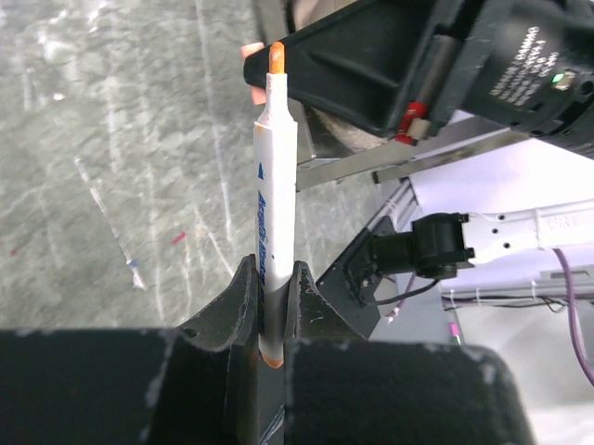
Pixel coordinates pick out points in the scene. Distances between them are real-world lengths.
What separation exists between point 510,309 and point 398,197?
1.534 feet

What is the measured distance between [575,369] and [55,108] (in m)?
1.159

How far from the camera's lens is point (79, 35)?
0.264 meters

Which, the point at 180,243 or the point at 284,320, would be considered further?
the point at 180,243

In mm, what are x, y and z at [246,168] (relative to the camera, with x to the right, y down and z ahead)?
(-52, -60, 384)

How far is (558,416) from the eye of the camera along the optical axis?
37.71 inches

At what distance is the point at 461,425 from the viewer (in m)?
0.029

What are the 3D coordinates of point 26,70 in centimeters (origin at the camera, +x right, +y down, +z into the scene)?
(-17.4, -9.9, 23.2)

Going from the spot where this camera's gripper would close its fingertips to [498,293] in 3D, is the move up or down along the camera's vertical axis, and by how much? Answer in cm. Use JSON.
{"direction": "down", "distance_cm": 13.1}

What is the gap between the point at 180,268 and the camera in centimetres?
29.7

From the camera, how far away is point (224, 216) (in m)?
0.346

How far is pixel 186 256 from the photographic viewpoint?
30.4 centimetres

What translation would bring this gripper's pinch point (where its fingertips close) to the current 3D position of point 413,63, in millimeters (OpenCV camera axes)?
(58, -89, 11)

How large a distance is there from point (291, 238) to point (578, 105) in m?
0.150

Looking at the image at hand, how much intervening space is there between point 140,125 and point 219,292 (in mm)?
156

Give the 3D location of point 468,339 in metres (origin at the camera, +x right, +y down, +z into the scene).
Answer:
(0.472, 0.315, 0.986)

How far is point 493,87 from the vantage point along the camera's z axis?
165 mm

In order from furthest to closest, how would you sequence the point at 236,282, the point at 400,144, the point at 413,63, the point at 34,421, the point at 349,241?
the point at 349,241
the point at 400,144
the point at 413,63
the point at 236,282
the point at 34,421

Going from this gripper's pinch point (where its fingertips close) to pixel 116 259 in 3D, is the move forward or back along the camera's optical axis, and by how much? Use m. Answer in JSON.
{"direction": "forward", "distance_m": 0.107}

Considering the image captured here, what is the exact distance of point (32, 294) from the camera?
212 mm

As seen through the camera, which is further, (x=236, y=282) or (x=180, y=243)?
(x=180, y=243)

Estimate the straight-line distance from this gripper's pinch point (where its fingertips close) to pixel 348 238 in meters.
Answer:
0.392

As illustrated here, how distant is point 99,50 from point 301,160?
0.735 ft

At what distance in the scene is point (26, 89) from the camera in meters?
0.229

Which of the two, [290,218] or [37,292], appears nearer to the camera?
[290,218]

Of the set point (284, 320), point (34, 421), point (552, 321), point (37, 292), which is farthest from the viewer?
point (552, 321)
